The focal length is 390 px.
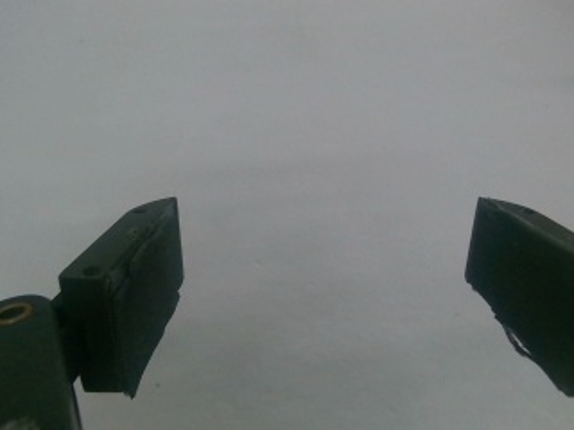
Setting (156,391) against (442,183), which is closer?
(156,391)

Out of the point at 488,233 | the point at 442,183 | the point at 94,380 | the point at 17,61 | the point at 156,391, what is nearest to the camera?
the point at 94,380

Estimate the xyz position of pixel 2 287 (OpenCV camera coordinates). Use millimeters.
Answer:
(-98, 25, 133)

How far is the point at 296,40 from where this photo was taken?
228 millimetres

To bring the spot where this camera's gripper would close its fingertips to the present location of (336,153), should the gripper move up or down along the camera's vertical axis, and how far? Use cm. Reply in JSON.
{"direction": "up", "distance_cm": 3.0}

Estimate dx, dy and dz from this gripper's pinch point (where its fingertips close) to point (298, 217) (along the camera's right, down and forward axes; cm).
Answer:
(-0.5, -0.1, 4.6)

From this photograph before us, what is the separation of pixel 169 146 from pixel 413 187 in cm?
11.0

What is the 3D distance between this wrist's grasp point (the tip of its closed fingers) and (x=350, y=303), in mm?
42

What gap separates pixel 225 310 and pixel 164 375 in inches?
1.08

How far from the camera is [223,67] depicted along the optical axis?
20.9 centimetres

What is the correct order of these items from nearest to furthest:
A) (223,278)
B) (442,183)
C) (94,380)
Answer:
(94,380), (223,278), (442,183)

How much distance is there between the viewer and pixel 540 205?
168 millimetres

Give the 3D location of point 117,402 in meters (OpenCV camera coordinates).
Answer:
(-0.051, 0.056, 0.116)

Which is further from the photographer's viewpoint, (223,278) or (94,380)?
(223,278)

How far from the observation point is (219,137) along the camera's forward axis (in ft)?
0.59

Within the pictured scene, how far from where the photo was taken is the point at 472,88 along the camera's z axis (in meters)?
0.21

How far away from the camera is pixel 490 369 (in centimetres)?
12.8

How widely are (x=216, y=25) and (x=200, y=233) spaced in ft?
0.48

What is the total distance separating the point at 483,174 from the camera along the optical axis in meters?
0.18

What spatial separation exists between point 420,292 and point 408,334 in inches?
0.66

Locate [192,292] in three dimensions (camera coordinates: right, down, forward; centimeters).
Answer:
(-3.3, 2.7, 13.6)

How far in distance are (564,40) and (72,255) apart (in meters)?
0.30

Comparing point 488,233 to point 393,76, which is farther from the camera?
point 393,76

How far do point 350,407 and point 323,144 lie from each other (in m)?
0.11

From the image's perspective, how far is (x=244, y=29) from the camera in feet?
0.76

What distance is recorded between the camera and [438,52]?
230mm

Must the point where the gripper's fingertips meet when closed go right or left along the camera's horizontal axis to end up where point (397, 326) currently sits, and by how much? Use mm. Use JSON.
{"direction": "right", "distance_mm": 29}
